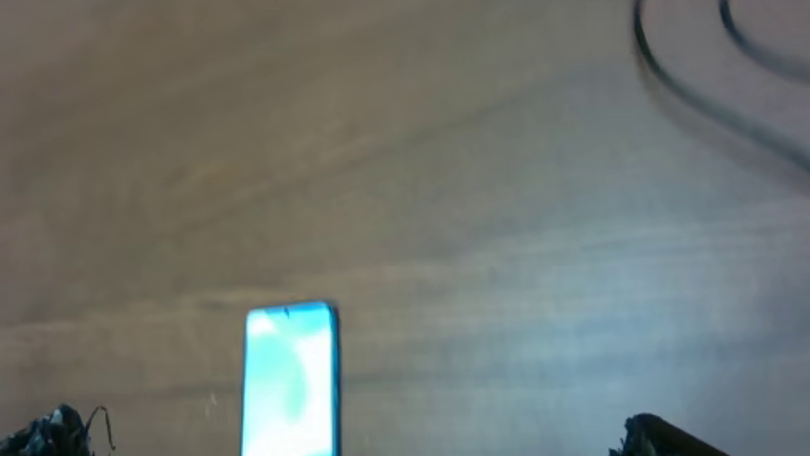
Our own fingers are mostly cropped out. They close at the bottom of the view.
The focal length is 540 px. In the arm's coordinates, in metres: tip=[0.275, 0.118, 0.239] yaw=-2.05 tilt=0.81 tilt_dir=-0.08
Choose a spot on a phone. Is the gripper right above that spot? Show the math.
Phone: pixel (290, 438)
Where the gripper would land: (528, 422)
Offset right in the picture ~ -0.158 m
Offset up in the picture ~ -0.011 m
Picture right, in the arm's axes = (cos(yaw), sin(yaw)) = (cos(-2.05), sin(-2.05)) = (-0.461, -0.887)
Picture up, in the arm's axes = (-sin(yaw), cos(yaw)) = (0.887, -0.461)
Move = offset right * picture right + offset up * picture up = -0.158 * (-0.461, -0.887) + (-0.011) * (0.887, -0.461) = (0.063, 0.145) m
New position = tip + move = (0.275, 0.118) + (0.063, 0.145) = (0.338, 0.263) m
Length of the move = sqrt(0.063**2 + 0.145**2) = 0.158 m
Lined up (within 0.02 m)? 0.158 >= 0.02, so no
